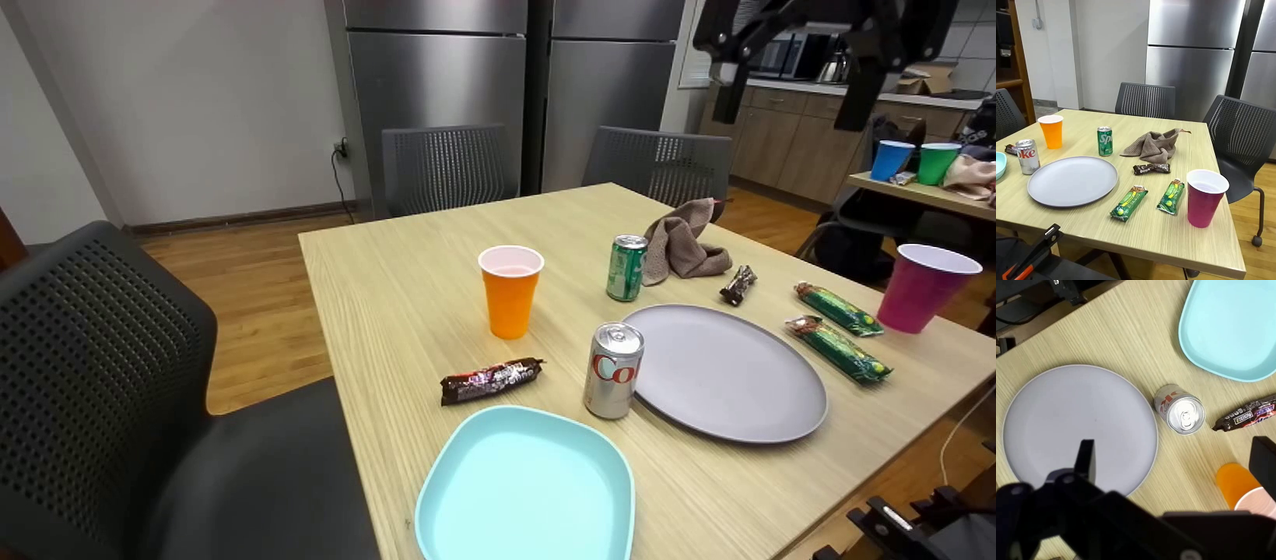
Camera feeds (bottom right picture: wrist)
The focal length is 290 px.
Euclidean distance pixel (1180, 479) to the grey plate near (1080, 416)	22.1 centimetres
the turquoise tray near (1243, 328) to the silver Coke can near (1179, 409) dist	19.4 centimetres
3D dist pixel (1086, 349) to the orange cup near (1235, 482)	32.4 centimetres
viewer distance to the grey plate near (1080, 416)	48.9 centimetres
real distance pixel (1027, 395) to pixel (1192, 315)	29.7 centimetres
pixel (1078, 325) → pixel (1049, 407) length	14.4 centimetres
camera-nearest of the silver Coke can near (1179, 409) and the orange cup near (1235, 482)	the silver Coke can
